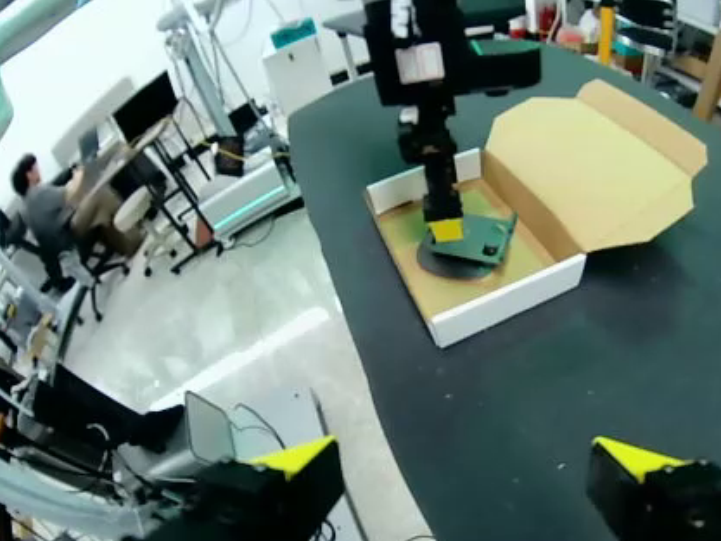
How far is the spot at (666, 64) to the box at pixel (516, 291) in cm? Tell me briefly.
Looks like 320.6 cm.
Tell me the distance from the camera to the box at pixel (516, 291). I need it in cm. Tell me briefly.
About 26.3 cm.
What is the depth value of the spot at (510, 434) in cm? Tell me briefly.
22.7 cm.
